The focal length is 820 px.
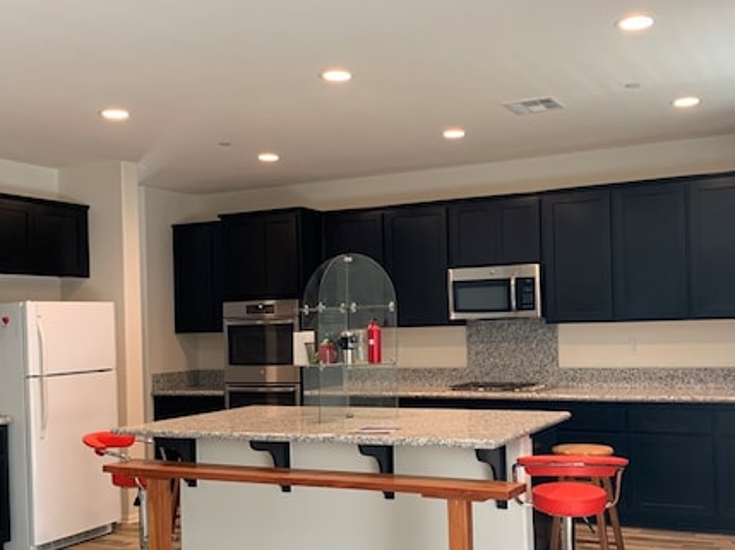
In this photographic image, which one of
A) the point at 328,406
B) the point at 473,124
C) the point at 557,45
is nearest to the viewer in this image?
the point at 557,45

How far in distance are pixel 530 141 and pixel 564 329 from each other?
1468mm

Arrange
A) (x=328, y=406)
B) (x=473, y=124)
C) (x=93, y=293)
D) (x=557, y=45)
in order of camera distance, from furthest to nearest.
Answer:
(x=93, y=293), (x=473, y=124), (x=328, y=406), (x=557, y=45)

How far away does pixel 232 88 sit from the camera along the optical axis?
4292 millimetres

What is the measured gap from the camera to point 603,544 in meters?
3.59

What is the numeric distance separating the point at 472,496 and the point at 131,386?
3.46 metres

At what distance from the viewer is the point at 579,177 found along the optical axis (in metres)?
6.08

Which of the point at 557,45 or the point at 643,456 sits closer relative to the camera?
the point at 557,45

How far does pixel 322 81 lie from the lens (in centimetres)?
419

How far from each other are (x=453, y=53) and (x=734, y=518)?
11.1 ft

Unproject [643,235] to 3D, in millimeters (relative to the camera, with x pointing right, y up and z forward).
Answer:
(1915, 276, 5548)

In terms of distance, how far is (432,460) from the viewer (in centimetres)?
394

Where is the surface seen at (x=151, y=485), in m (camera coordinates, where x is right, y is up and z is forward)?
(-1.12, -1.10, 4.31)

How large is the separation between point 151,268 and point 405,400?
262 centimetres

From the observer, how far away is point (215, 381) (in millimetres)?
7565

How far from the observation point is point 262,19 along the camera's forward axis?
11.0 ft

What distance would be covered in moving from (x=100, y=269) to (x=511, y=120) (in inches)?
127

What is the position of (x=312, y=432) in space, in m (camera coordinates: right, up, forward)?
(-0.25, -0.74, 3.83)

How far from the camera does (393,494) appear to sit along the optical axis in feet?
13.5

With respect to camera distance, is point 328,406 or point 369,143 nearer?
point 328,406

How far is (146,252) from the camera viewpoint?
7172mm

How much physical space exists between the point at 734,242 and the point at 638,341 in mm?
1015
